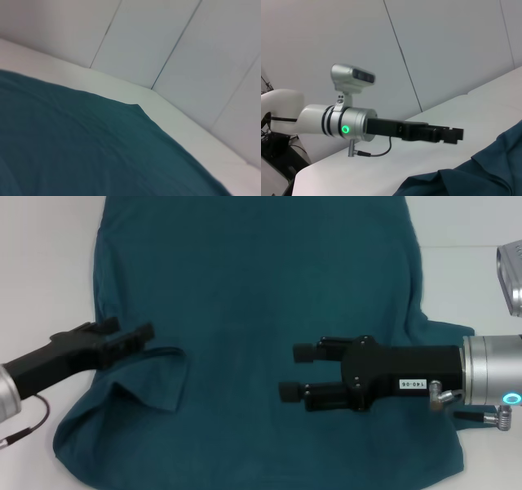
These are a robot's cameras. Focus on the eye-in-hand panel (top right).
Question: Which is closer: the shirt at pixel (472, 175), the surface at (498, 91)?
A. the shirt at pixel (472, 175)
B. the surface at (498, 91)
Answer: A

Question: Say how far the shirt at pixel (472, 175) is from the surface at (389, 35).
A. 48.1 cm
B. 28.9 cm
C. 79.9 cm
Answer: A

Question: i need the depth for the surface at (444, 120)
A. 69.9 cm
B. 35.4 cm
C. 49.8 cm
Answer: A

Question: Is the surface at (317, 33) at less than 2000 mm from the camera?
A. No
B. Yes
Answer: B

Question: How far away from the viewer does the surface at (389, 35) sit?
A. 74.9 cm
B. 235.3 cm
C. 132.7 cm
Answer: A

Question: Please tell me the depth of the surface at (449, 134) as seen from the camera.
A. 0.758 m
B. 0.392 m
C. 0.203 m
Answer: B

